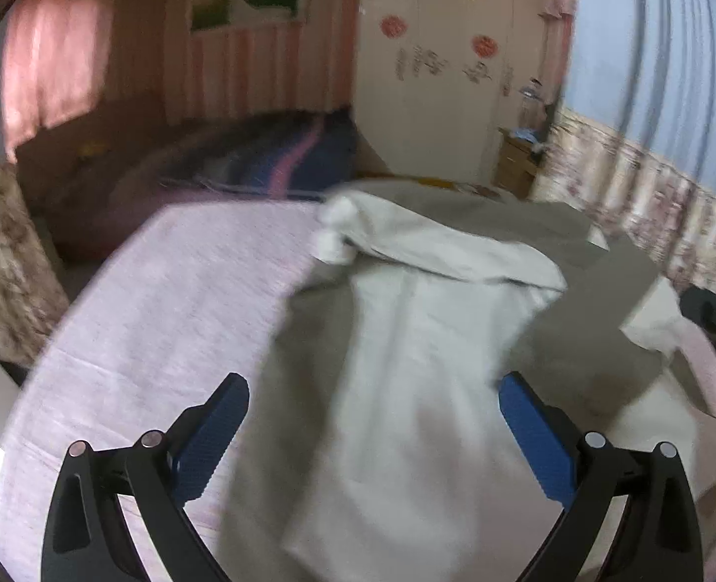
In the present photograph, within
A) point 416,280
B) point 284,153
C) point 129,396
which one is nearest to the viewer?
point 129,396

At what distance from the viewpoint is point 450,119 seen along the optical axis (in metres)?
2.219

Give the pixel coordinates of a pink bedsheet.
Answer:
[162, 320]

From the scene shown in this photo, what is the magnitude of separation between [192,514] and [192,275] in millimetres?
282

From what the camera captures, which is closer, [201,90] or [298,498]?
[298,498]

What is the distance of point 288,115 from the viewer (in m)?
2.437

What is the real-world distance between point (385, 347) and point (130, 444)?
0.252 metres

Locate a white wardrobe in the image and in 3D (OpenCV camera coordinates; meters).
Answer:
[445, 72], at (0.688, -1.777, 1.950)

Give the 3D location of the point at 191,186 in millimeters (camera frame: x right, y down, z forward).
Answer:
(-763, -471, 1196)

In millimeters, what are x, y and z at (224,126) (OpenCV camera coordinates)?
(-1141, -1376, 2134)

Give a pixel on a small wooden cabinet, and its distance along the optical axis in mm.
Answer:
[514,161], 1665 mm

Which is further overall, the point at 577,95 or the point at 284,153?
the point at 284,153

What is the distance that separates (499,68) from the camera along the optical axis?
186.3 centimetres

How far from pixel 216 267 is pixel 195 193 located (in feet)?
3.625

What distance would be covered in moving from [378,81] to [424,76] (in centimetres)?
37.9

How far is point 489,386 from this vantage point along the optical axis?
0.773 ft

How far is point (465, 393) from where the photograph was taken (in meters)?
0.232

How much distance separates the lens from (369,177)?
8.501 feet

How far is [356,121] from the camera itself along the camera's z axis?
89.81 inches

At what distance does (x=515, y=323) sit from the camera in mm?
295
